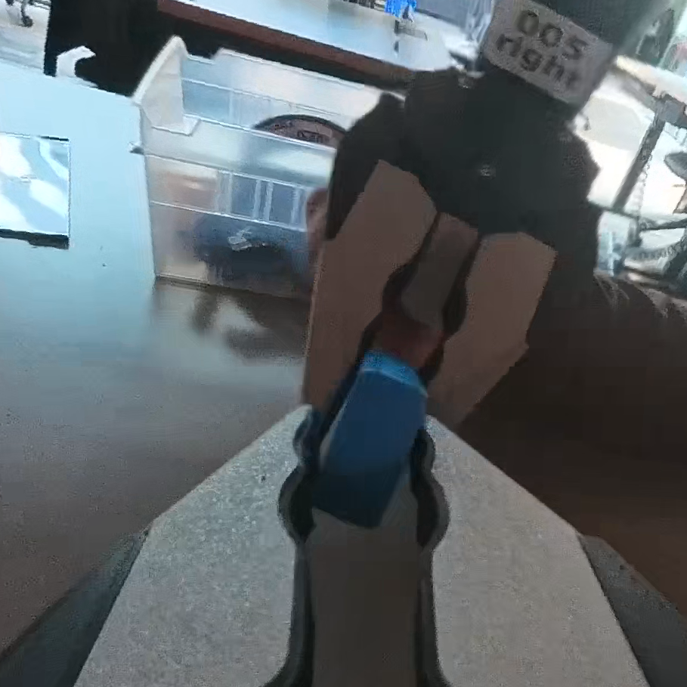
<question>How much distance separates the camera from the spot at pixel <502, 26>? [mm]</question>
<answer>Approximately 228 millimetres.</answer>
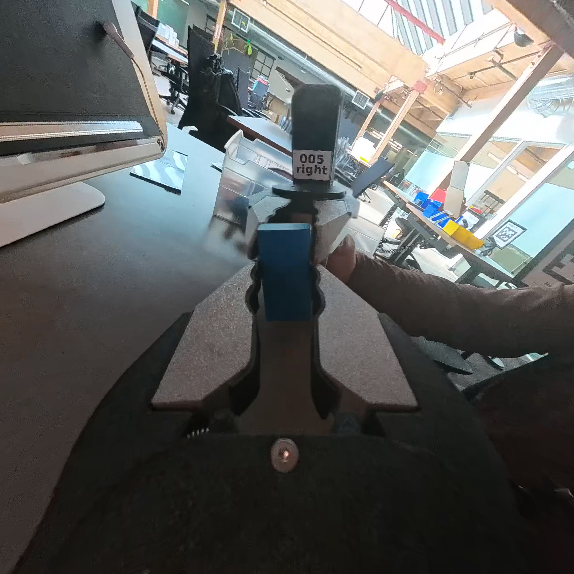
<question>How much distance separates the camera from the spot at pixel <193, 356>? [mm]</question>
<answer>Approximately 76 millimetres.</answer>
